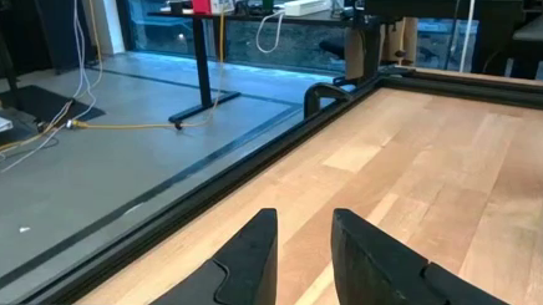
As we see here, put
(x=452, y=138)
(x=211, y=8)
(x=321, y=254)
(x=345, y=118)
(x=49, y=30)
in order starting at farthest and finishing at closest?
(x=49, y=30) > (x=211, y=8) > (x=345, y=118) > (x=452, y=138) > (x=321, y=254)

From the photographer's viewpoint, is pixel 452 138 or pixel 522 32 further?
pixel 522 32

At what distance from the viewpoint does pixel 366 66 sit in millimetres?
2455

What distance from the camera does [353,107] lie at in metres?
0.687

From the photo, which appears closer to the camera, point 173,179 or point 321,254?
point 321,254

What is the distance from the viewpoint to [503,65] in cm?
96.0

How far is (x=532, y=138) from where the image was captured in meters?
0.557

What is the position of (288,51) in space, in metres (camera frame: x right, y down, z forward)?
(0.145, -0.891, 3.593)

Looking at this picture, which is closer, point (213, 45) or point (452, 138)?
point (452, 138)

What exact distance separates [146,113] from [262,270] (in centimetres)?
303.9

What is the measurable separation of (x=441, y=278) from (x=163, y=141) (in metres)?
2.561

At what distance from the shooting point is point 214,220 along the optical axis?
39.2 cm

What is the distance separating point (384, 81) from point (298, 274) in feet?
1.804

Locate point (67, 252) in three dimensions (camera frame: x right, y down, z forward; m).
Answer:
(-0.826, 0.404, 1.592)

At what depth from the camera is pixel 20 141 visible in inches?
98.53

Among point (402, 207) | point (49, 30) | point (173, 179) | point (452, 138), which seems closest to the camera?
point (402, 207)

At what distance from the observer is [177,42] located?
4.337 meters

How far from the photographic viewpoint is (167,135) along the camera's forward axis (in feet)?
8.555

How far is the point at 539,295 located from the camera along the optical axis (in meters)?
0.305

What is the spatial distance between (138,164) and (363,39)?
1.522 metres

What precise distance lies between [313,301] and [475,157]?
327 millimetres

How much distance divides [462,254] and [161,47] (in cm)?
453.0

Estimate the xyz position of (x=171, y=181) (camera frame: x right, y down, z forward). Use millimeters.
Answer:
(-519, 148, 2067)
